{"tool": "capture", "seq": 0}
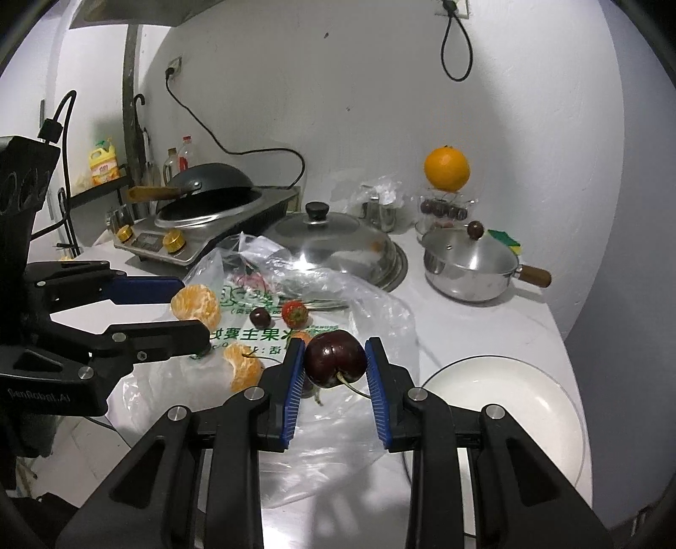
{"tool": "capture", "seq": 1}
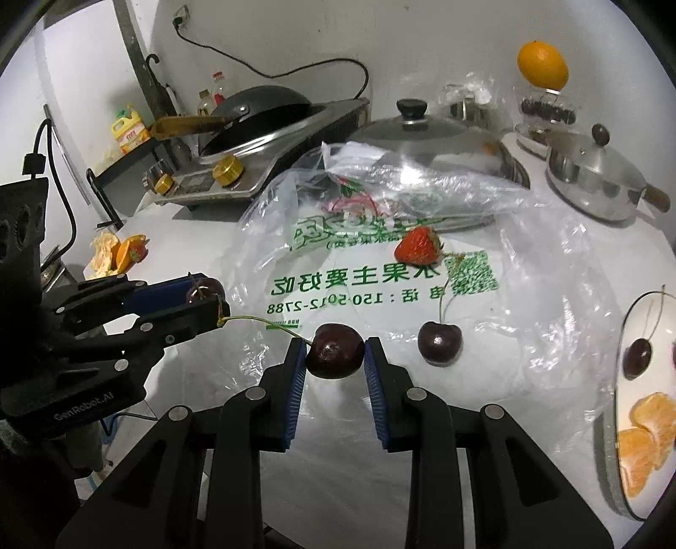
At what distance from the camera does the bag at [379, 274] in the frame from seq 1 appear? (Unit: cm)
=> The camera depth at the bag at [379, 274] in the frame from seq 1 is 22.3 centimetres.
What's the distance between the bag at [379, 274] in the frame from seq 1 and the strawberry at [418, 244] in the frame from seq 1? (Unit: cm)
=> The Euclidean distance from the bag at [379, 274] in the frame from seq 1 to the strawberry at [418, 244] in the frame from seq 1 measures 4.4 centimetres.
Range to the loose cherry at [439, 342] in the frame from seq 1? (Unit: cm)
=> The range from the camera to the loose cherry at [439, 342] in the frame from seq 1 is 14.3 centimetres.
